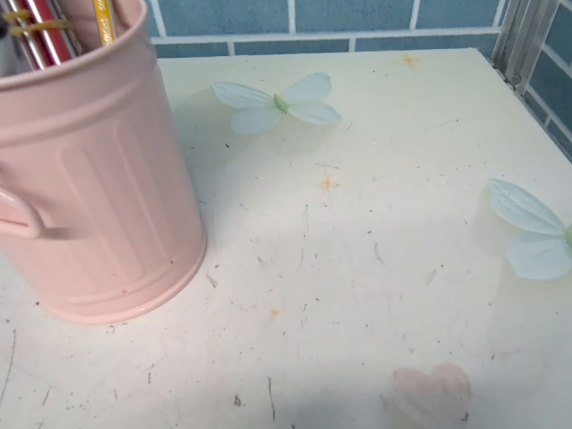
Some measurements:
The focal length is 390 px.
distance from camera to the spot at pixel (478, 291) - 20.7 cm
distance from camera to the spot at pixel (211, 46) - 42.3 cm
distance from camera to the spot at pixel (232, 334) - 19.6 cm
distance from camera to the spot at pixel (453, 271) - 21.7 cm
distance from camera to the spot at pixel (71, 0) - 18.3 cm
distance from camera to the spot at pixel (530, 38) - 40.3 cm
